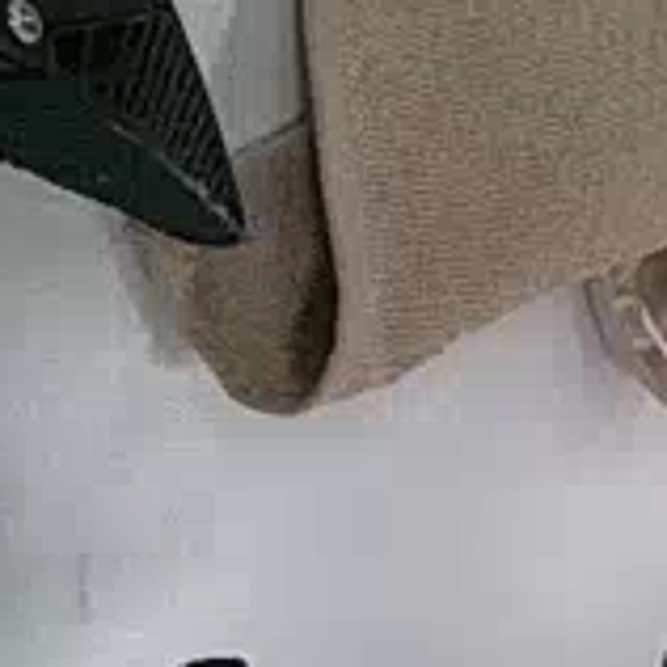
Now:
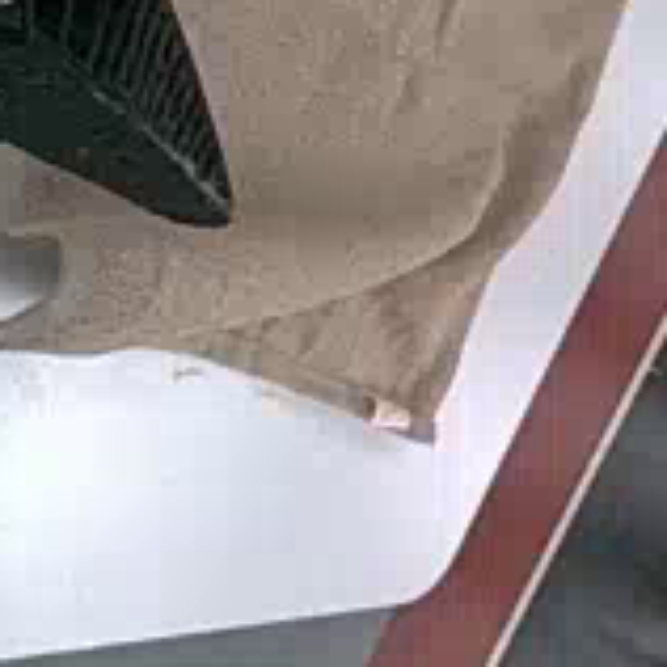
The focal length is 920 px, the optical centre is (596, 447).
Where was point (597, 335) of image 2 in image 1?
out of view
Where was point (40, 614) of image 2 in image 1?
out of view
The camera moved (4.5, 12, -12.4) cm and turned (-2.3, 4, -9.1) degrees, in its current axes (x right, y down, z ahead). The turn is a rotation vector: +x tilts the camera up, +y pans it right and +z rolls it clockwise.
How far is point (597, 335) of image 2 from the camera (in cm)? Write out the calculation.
Match in image 1: out of view, so can't triangulate
Estimated depth ≈ 279.3 cm
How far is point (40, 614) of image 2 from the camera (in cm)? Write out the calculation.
Match in image 1: out of view, so can't triangulate
Estimated depth ≈ 38.6 cm
